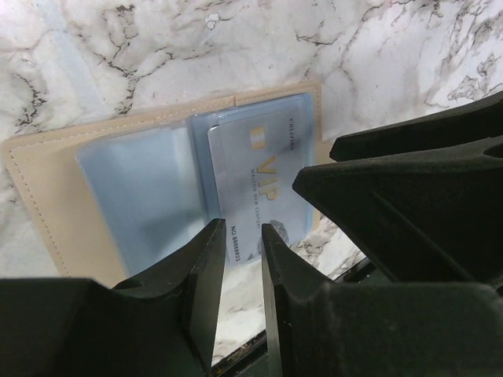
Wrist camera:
**Would the centre of the photo get closer to the beige cover near [41, 162] if the beige cover near [41, 162] were nudged slightly leftward?
(A) yes
(B) no**
(B) no

**If you pull the beige cover near [41, 162] toward the centre of the photo, on which side of it are you, left or right?
(A) right
(B) left**
(A) right

